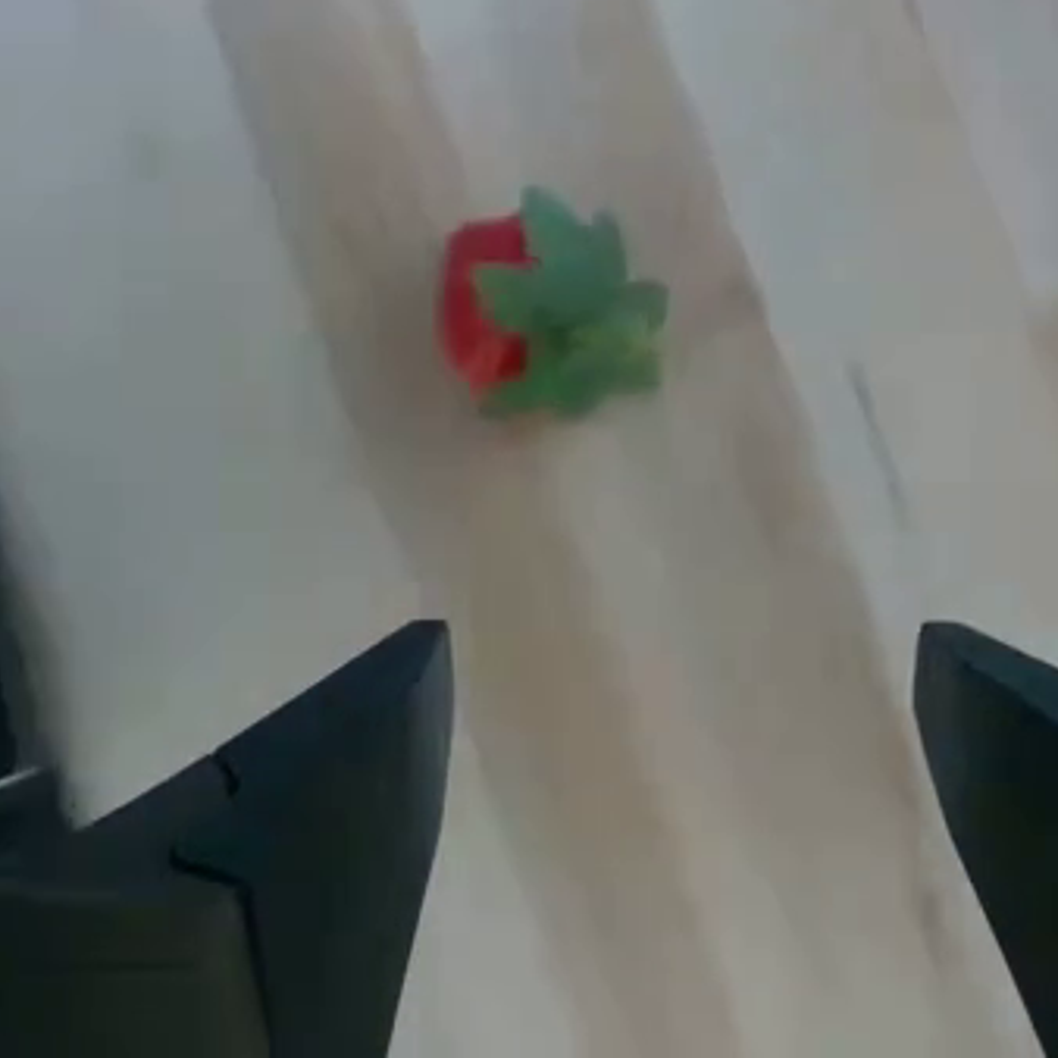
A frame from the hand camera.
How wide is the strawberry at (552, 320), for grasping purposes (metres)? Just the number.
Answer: 0.04
